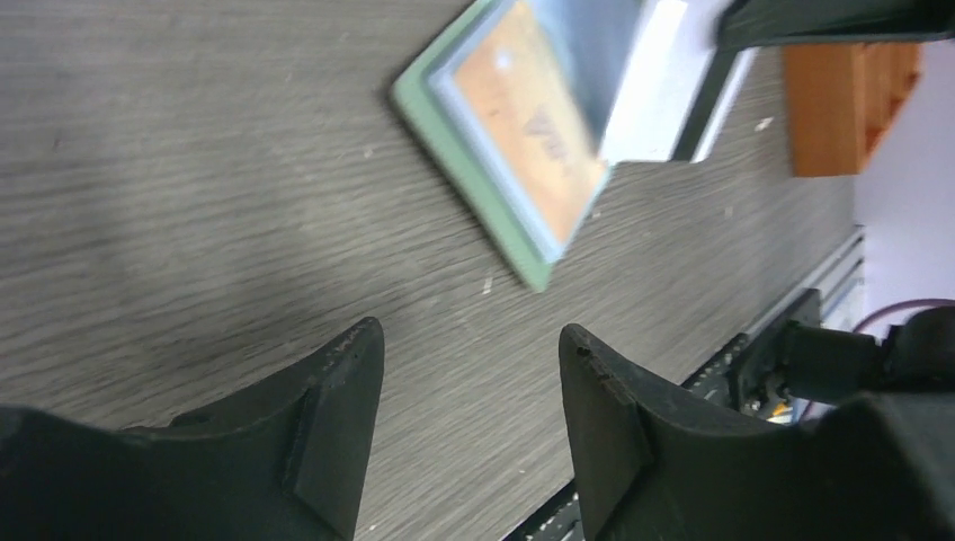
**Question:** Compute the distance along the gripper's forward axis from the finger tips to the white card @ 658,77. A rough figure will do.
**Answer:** About 10 centimetres.

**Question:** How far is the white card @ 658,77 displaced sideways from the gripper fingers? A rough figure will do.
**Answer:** Right 7 centimetres.

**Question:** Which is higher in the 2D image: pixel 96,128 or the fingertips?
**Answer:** Pixel 96,128.

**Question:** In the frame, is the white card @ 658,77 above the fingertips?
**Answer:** Yes.

